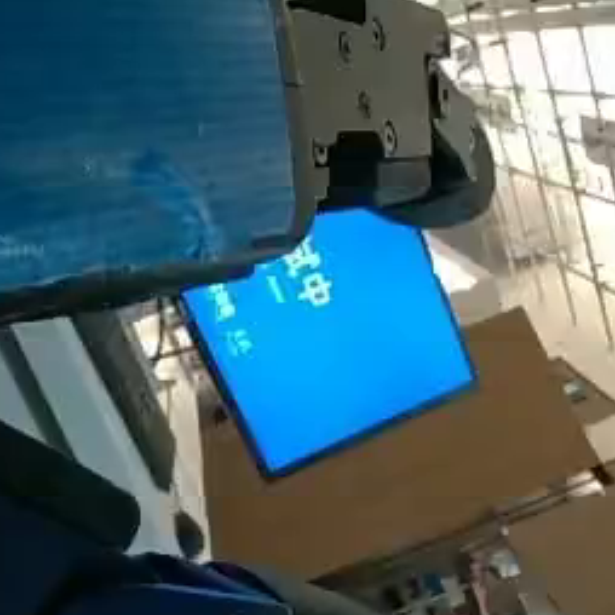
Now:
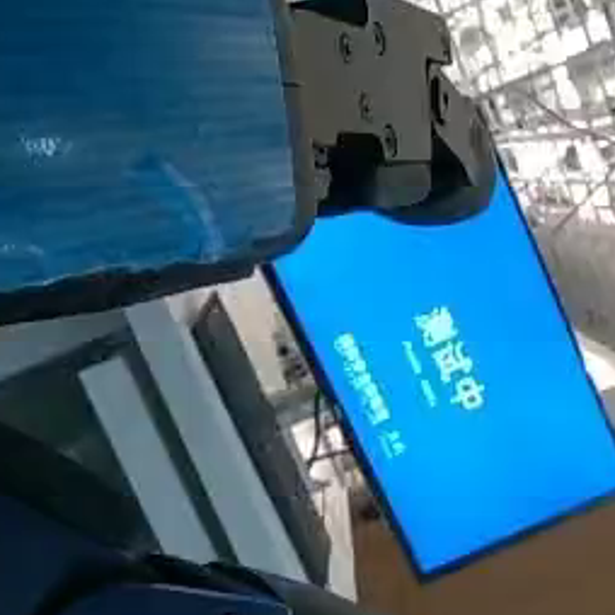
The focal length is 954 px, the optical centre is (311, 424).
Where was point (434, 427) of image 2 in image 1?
[282, 324]
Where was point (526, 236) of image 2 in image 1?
hidden
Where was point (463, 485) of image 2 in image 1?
[310, 384]
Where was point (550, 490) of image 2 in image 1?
[396, 388]
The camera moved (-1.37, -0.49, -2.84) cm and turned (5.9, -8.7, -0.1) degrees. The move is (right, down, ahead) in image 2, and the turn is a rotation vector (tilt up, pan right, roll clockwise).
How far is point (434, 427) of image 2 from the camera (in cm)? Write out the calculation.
In image 1: (282, 324)
Lens distortion: small
With the camera's turn undone = (282, 324) rotated by (-5.9, 8.7, 0.1) degrees = (427, 423)
Parallax in x = 427 - 434 = -7 px, too small to triangulate
Depth by eye ≈ 130.9 cm
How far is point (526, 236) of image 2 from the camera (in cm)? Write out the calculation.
In image 1: hidden, so can't triangulate
Depth by eye ≈ 125.5 cm
